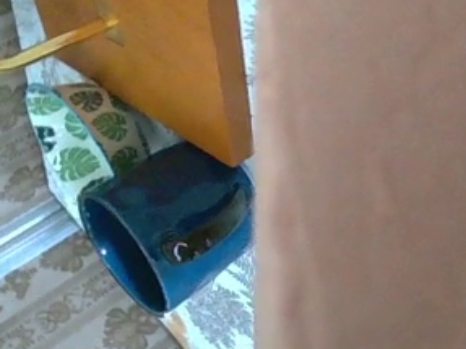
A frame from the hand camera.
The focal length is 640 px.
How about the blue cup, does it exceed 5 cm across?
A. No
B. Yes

B.

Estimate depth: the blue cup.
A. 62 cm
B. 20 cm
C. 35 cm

C.

